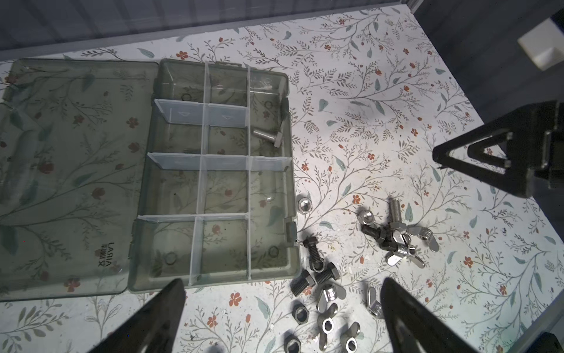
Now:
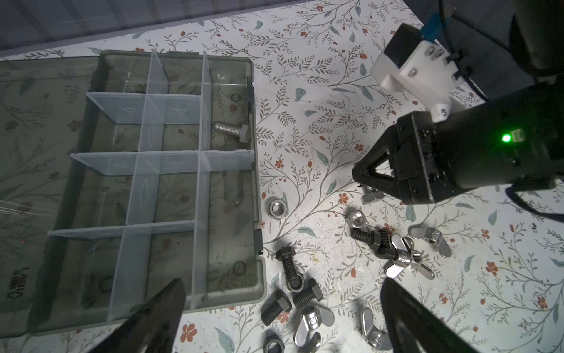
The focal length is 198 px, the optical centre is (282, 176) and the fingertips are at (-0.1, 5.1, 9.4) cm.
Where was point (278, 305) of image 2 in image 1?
[306, 281]
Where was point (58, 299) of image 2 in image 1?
[139, 267]
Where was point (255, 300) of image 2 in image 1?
[286, 277]
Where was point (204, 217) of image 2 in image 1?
[250, 210]
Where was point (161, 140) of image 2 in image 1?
[207, 140]
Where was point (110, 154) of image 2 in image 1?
[177, 154]
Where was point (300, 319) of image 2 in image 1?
[321, 293]
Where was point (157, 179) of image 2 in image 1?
[206, 174]
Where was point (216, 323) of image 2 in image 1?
[255, 293]
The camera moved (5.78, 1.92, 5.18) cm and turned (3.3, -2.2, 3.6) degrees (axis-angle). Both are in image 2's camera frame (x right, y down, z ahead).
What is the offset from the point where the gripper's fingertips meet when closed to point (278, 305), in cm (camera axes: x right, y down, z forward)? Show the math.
Same point in image 1: (306, 281)
Lens distortion: small
Corrected for the turn = (306, 281) rotated by (-3.3, 2.2, -3.6) degrees = (322, 295)
Shift in x = 322 - 278 = 44 px
Pixels from centre = 322 - 282 = 40 px
Depth = (focal length * move right - pixels from centre * move ahead) / shift = (198 * 5.78 - 40 * 5.18) / 44 = (1144.44 - 207.2) / 44 = 937.24 / 44 = 21.3 cm
Right of the camera ~ -0.4 cm
Down from the camera ~ 13.0 cm
Offset = (right, down, depth) - fingertips = (-0.4, 13.0, 21.3) - (-0.1, 5.1, 9.4) = (-0.3, 7.9, 11.9) cm
Is that point where the fingertips would close? no
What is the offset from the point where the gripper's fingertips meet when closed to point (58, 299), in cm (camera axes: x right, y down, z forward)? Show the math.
Same point in image 1: (139, 267)
Lens distortion: small
Corrected for the turn = (139, 267) rotated by (-3.3, 2.2, -3.6) degrees = (153, 287)
Shift in x = 153 - 58 = 95 px
Pixels from centre = 153 - 282 = -129 px
Depth = (focal length * move right - pixels from centre * move ahead) / shift = (198 * 5.78 - (-129) * 5.18) / 95 = (1144.44 - (-668.22)) / 95 = 1812.66 / 95 = 19.1 cm
Right of the camera ~ -21.7 cm
Down from the camera ~ 11.1 cm
Offset = (right, down, depth) - fingertips = (-21.7, 11.1, 19.1) - (-0.1, 5.1, 9.4) = (-21.6, 6.0, 9.7) cm
Is that point where the fingertips would close? no
